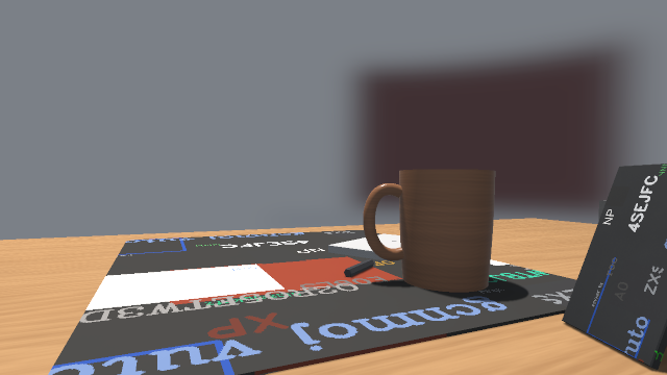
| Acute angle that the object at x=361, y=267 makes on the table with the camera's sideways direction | 61° |
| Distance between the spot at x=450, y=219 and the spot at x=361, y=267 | 97 millimeters |
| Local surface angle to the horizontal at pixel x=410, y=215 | 88° |
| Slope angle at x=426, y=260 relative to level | 86° |
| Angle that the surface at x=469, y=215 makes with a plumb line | 2° |
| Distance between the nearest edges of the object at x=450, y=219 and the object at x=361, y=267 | 26 millimeters |
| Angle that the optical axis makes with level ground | 0° |
